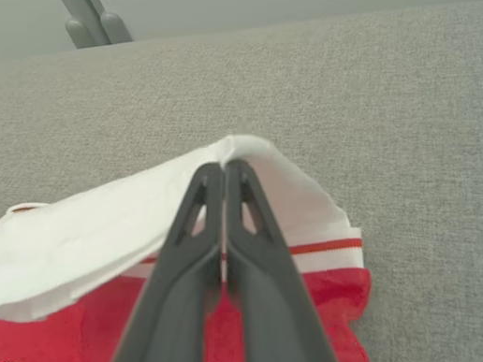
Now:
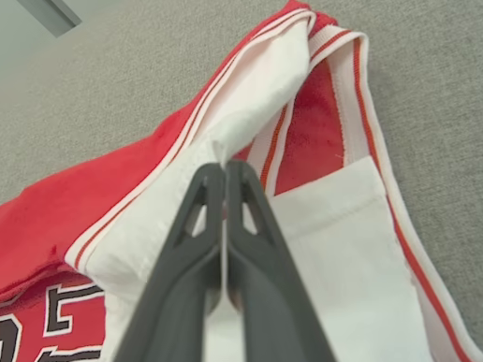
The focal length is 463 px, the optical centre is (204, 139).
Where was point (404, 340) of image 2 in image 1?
out of view
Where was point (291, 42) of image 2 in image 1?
out of view
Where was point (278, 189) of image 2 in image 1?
out of view
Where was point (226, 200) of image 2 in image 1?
on the gripper
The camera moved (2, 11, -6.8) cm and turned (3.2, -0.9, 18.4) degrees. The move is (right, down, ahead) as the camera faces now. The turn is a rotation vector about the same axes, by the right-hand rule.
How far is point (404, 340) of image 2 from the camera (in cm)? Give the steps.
Same point in image 1: out of view, so can't triangulate
Depth ≈ 13.4 cm
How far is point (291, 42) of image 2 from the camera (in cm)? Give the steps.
Same point in image 1: out of view, so can't triangulate
Depth ≈ 17.9 cm
